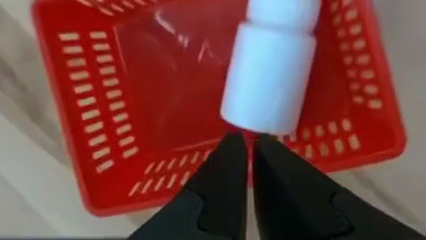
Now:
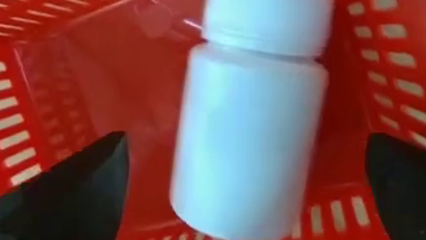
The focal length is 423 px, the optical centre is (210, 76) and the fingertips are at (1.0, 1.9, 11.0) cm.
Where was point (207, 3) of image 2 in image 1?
out of view
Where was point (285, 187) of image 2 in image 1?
[291, 102]
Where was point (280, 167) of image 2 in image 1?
[289, 90]
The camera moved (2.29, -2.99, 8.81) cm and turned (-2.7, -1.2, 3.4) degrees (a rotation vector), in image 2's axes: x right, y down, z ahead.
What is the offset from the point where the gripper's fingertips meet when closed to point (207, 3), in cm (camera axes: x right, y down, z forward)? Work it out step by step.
Same point in image 1: out of view, so can't triangulate
Estimated depth: about 11.4 cm
Right of the camera = (x - centre x) * depth / focal length = (207 - 210) * 11.4 / 423 = -0.1 cm
Down from the camera = (y - centre y) * depth / focal length = (3 - 76) * 11.4 / 423 = -2.0 cm
Offset = (right, down, depth) - fingertips = (-0.1, -2.0, 11.4) - (1.0, 1.9, 11.0) = (-1.1, -3.9, 0.4) cm
Between the fingers? no
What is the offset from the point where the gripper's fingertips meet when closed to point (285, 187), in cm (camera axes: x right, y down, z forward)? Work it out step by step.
Same point in image 1: (291, 102)
Lens distortion: small
Corrected for the turn = (291, 102) rotated by (2.7, 1.2, -3.4) degrees = (301, 77)
Disparity in y = 77 - 187 = -110 px
Pixels from centre = 77 - 76 = 1 px
Depth = (focal length * move down - pixels from centre * move ahead) / disparity = (423 * (-2.99) - 1 * 8.81) / (-110) = (-1264.77 - 8.81) / (-110) = -1273.58 / (-110) = 11.6 cm
Right of the camera = (x - centre x) * depth / focal length = (285 - 210) * 11.6 / 423 = 2.1 cm
Down from the camera = (y - centre y) * depth / focal length = (187 - 76) * 11.6 / 423 = 3.0 cm
Offset = (right, down, depth) - fingertips = (2.1, 3.0, 11.6) - (1.0, 1.9, 11.0) = (1.1, 1.1, 0.6) cm
Between the fingers? maybe
